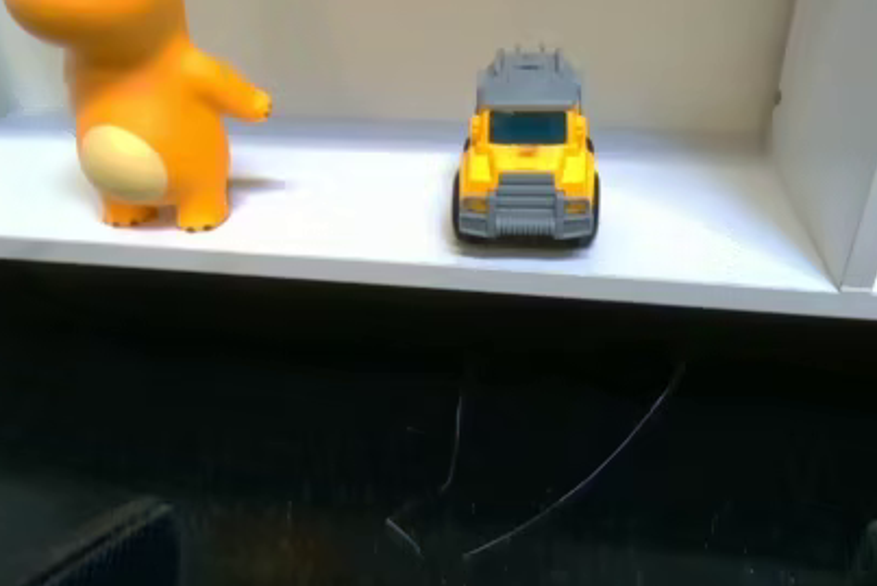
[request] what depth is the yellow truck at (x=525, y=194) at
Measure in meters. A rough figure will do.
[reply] 0.28 meters
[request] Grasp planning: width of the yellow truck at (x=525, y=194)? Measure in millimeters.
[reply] 53 millimeters
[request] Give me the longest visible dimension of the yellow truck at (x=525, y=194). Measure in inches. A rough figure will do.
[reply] 3 inches
